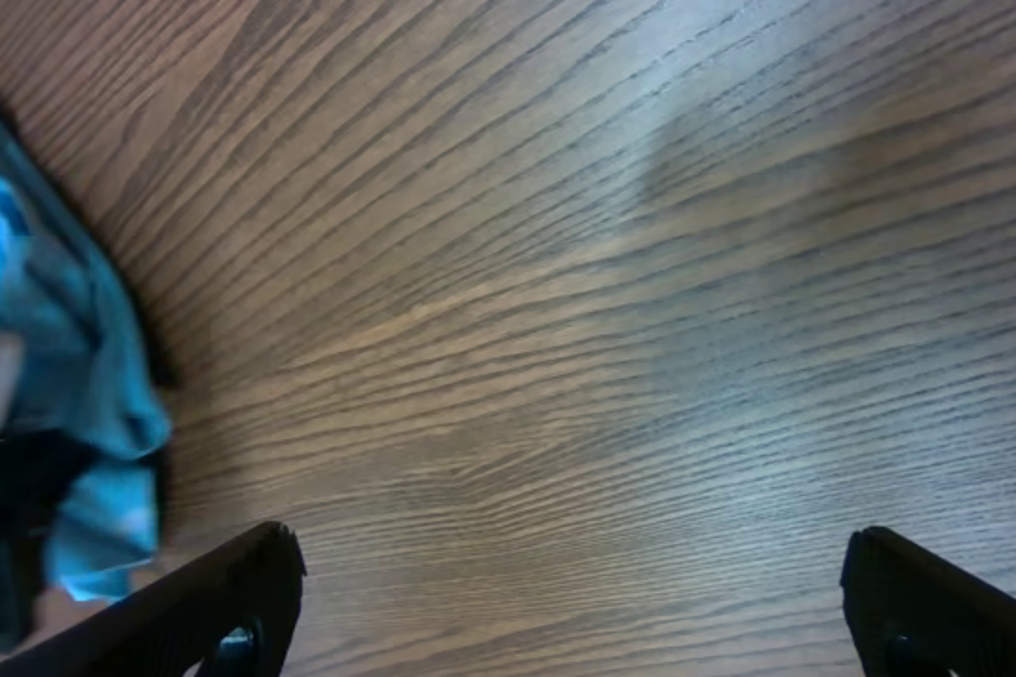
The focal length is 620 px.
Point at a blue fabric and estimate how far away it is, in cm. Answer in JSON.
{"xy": [46, 290], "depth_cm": 27.1}
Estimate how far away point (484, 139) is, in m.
0.206
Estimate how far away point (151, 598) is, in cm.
6.8
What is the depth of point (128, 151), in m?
0.259
